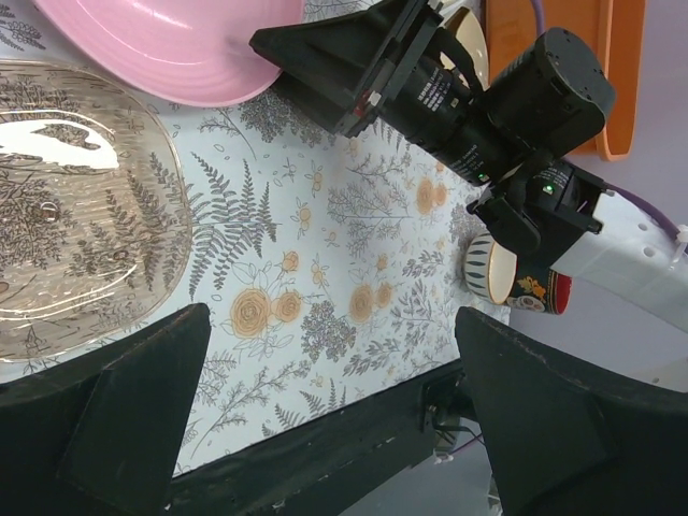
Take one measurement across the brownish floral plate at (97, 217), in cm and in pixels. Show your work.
Real size ≈ 15.4 cm
Opposite edges: (95, 75), (95, 340)
Apparent size = 340 - 75 = 265 px
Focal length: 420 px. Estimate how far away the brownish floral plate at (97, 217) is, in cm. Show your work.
Depth = focal length × real size / apparent size = 420 × 15.4 / 265 = 24.4 cm
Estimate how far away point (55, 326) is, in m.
0.234
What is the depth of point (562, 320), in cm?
80.7
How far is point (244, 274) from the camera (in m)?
0.331
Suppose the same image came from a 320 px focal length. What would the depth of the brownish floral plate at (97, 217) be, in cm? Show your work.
Depth = focal length × real size / apparent size = 320 × 15.4 / 265 = 18.6 cm
